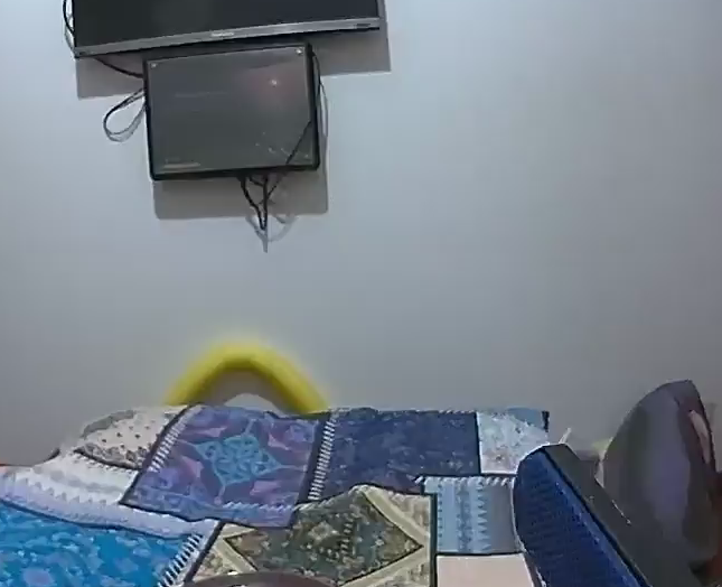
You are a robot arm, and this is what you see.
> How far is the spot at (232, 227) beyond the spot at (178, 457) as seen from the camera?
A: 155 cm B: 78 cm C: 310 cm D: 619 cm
B
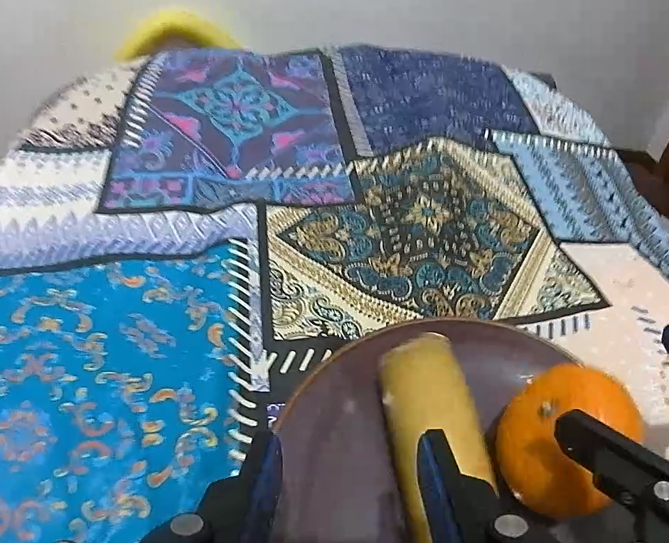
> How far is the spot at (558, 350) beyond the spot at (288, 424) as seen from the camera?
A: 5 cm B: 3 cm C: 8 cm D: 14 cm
B
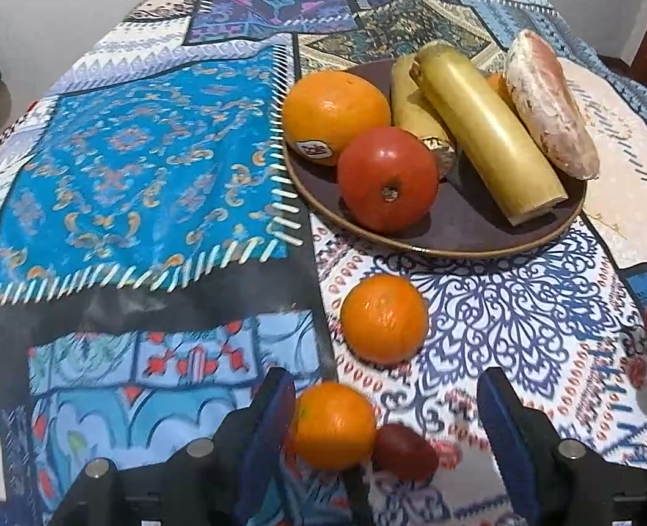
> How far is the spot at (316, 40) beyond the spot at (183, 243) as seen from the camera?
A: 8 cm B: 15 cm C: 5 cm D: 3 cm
B
